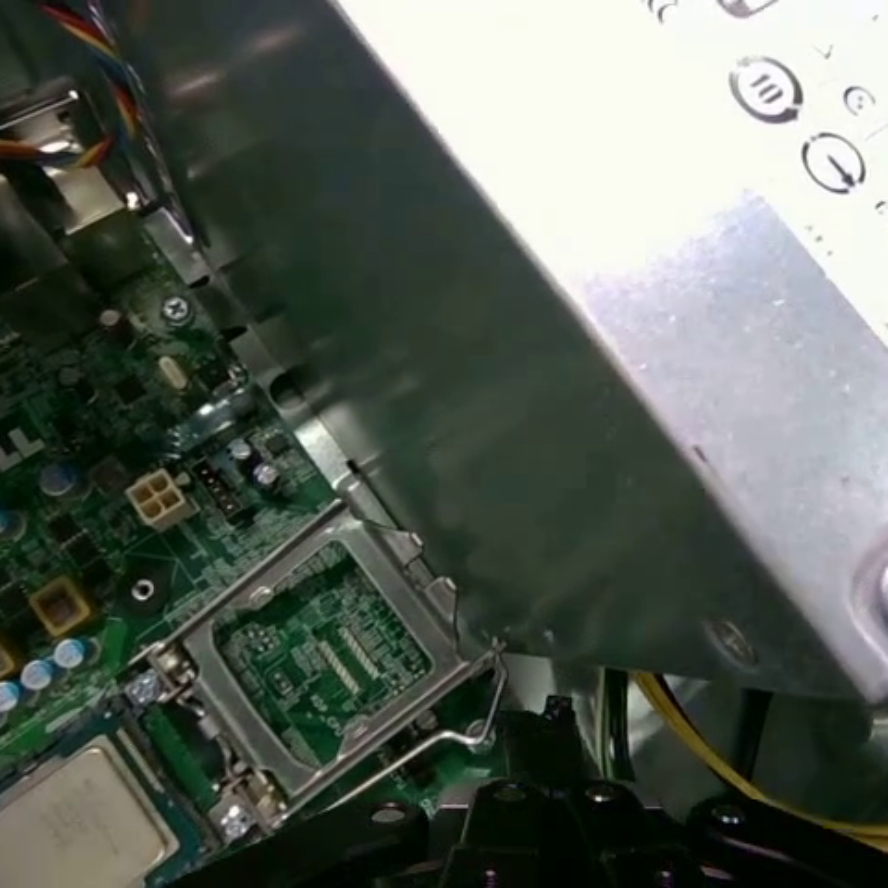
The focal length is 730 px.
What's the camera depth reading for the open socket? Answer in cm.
17.7

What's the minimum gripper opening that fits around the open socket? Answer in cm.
5.5

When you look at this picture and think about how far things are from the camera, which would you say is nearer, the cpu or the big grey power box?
big grey power box

